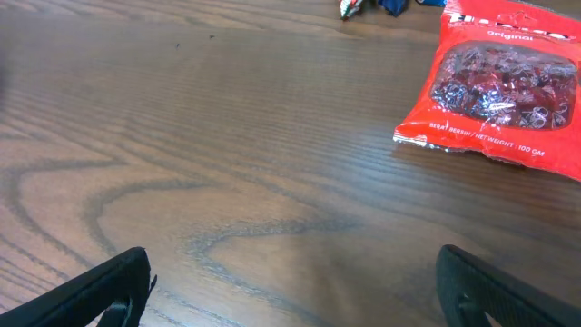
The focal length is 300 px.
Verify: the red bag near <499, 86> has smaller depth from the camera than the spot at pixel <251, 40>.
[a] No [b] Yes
[b]

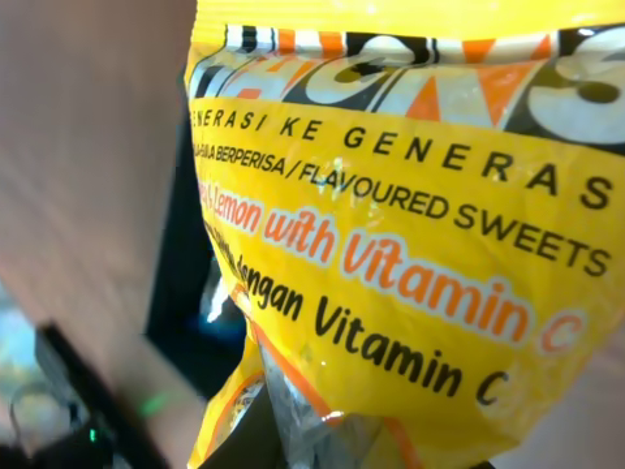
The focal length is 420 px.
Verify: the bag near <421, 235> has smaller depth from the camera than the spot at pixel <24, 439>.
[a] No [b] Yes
[b]

